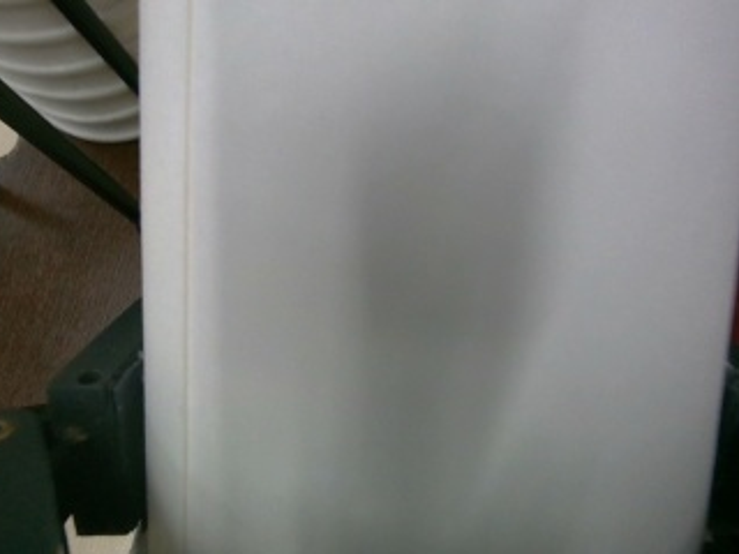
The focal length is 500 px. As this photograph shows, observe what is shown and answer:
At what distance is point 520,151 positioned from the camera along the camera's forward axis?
5.5cm

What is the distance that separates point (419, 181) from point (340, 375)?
2.3 cm

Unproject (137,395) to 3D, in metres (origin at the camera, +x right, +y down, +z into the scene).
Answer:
(-0.032, 0.016, 0.068)

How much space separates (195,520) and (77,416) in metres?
0.021

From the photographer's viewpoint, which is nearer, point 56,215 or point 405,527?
point 405,527

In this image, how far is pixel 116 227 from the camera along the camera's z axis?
175 millimetres

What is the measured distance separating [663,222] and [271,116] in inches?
1.77

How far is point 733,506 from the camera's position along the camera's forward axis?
6.9cm

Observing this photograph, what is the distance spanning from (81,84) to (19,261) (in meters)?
0.069

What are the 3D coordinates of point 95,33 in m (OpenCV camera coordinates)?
(-0.070, -0.062, 0.123)

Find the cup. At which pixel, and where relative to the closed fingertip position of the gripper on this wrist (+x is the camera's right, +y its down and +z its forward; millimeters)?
(456, 278), offset (6, -7, -58)

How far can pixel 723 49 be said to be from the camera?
0.182 feet

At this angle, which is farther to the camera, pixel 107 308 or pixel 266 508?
pixel 107 308

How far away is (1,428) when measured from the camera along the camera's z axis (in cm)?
5.9

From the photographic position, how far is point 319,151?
0.054 m

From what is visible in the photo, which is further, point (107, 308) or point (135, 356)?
point (107, 308)

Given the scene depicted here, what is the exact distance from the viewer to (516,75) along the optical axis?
2.11 inches

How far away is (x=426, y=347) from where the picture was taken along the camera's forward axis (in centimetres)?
5.7
